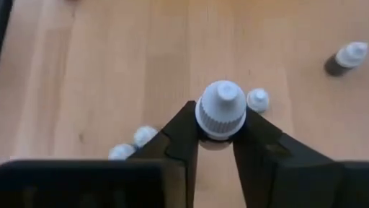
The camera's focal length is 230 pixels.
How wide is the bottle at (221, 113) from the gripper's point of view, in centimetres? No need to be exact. About 2 cm across.
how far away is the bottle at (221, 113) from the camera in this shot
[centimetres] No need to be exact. Close to 7 cm.
